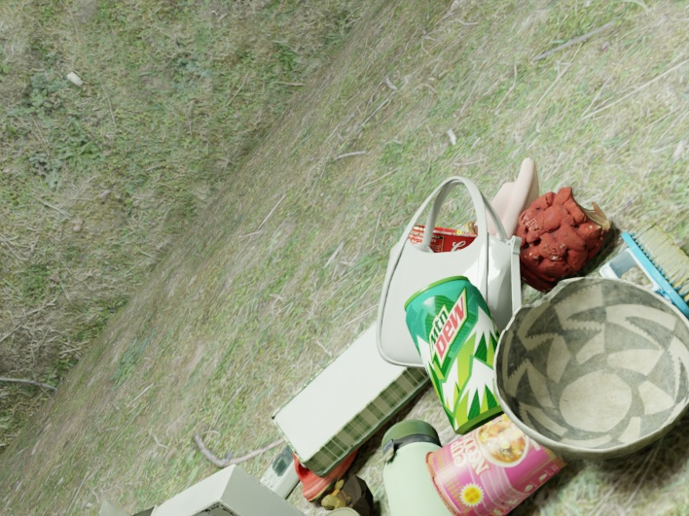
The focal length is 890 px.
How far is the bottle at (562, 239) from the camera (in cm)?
101.0
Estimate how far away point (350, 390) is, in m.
1.099
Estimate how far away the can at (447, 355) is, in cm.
88.8
